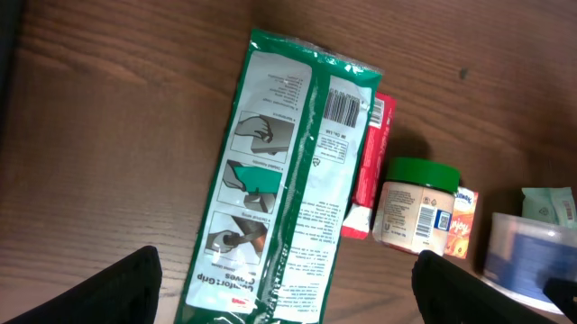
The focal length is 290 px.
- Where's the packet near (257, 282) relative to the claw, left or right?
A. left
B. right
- A. left
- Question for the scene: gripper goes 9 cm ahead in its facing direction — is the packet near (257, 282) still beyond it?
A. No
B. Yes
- B. Yes
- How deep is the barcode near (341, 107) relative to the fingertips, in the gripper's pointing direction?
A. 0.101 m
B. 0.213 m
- B. 0.213 m
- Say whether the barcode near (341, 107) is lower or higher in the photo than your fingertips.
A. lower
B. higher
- B. higher
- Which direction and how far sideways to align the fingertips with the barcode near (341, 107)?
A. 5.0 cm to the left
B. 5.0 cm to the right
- B. 5.0 cm to the right
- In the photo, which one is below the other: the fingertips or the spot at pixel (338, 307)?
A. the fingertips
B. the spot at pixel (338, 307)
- B. the spot at pixel (338, 307)
